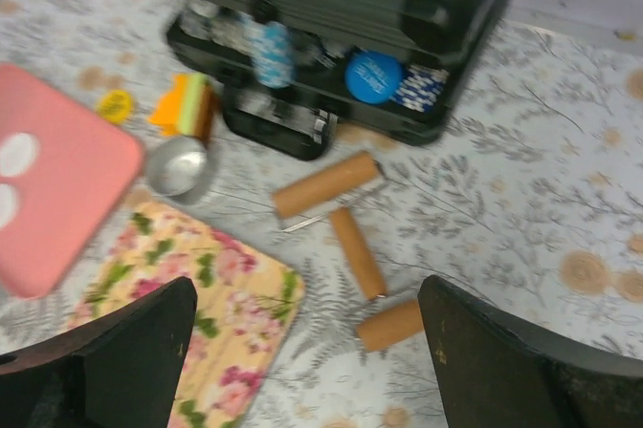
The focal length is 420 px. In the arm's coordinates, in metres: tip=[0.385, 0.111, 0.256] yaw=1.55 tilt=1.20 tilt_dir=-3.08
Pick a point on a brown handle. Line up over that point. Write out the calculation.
Brown handle: at (396, 322)
Going straight down, the gripper lands at: (359, 333)
Gap right in the image ≈ 0.032 m
Gap up in the image ≈ 0.009 m
Image right, in the arm's axes = (cos(yaw), sin(yaw)) = (cos(1.55), sin(1.55)) = (0.021, 1.000)
Image up, in the arm's axes = (-sin(yaw), cos(yaw)) = (-1.000, 0.021)
Move = gap right × image right + gap up × image up = 0.032 × (0.021, 1.000) + 0.009 × (-1.000, 0.021) = (-0.008, 0.032) m
Goal = tip + move = (0.385, 0.111) + (-0.008, 0.032) = (0.377, 0.143) m
Distance to move = √((-0.008)² + 0.032²) = 0.033 m
Lined up before the move (within 0.02 m)? 0.033 ≥ 0.02, so no
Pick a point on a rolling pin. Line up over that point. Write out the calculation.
Rolling pin: at (354, 171)
Going straight down, the gripper lands at: (359, 333)
Gap right in the image ≈ 0.001 m
Gap up in the image ≈ 0.153 m
Image right, in the arm's axes = (cos(yaw), sin(yaw)) = (cos(1.55), sin(1.55)) = (0.021, 1.000)
Image up, in the arm's axes = (-sin(yaw), cos(yaw)) = (-1.000, 0.021)
Move = gap right × image right + gap up × image up = 0.001 × (0.021, 1.000) + 0.153 × (-1.000, 0.021) = (-0.153, 0.004) m
Goal = tip + move = (0.385, 0.111) + (-0.153, 0.004) = (0.232, 0.115) m
Distance to move = √((-0.153)² + 0.004²) = 0.153 m
Lined up before the move (within 0.02 m)? 0.153 ≥ 0.02, so no
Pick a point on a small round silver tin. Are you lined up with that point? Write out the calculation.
Small round silver tin: at (179, 167)
Going straight down, the gripper lands at: (359, 333)
Gap right in the image ≈ -0.202 m
Gap up in the image ≈ 0.190 m
Image right, in the arm's axes = (cos(yaw), sin(yaw)) = (cos(1.55), sin(1.55)) = (0.021, 1.000)
Image up, in the arm's axes = (-sin(yaw), cos(yaw)) = (-1.000, 0.021)
Move = gap right × image right + gap up × image up = -0.202 × (0.021, 1.000) + 0.190 × (-1.000, 0.021) = (-0.194, -0.198) m
Goal = tip + move = (0.385, 0.111) + (-0.194, -0.198) = (0.191, -0.087) m
Distance to move = √((-0.194)² + (-0.198)²) = 0.277 m
Lined up (within 0.02 m)? 0.277 ≥ 0.02, so no
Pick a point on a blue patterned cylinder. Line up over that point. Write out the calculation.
Blue patterned cylinder: at (273, 61)
Going straight down, the gripper lands at: (359, 333)
Gap right in the image ≈ -0.066 m
Gap up in the image ≈ 0.242 m
Image right, in the arm's axes = (cos(yaw), sin(yaw)) = (cos(1.55), sin(1.55)) = (0.021, 1.000)
Image up, in the arm's axes = (-sin(yaw), cos(yaw)) = (-1.000, 0.021)
Move = gap right × image right + gap up × image up = -0.066 × (0.021, 1.000) + 0.242 × (-1.000, 0.021) = (-0.243, -0.061) m
Goal = tip + move = (0.385, 0.111) + (-0.243, -0.061) = (0.142, 0.050) m
Distance to move = √((-0.243)² + (-0.061)²) = 0.251 m
Lined up before the move (within 0.02 m)? 0.251 ≥ 0.02, so no
